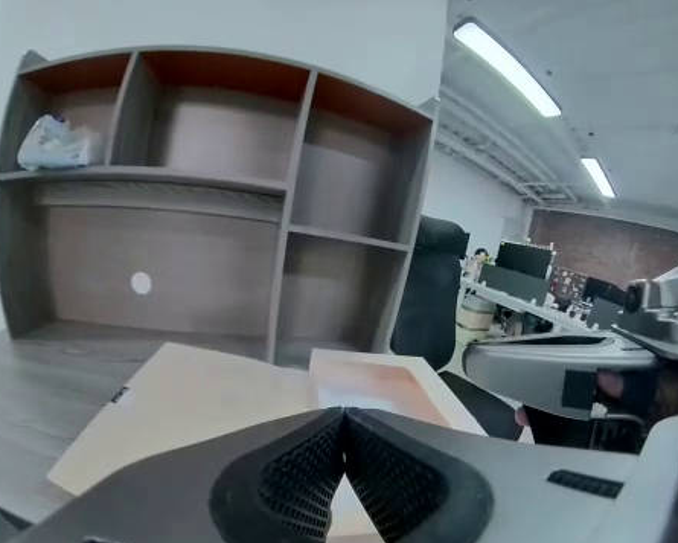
From where the picture was taken, the spot at (459, 255) is about 100 cm away.
From the folder at (183, 406) to the spot at (474, 296) it is 279 cm.
The real-world distance between the spot at (483, 160) and the spot at (296, 455) is approximately 431 cm.
Measured from the camera, the folder at (183, 406) is 26 cm away.
Of the spot at (483, 160) and the spot at (296, 455), the one with the larger depth is the spot at (483, 160).
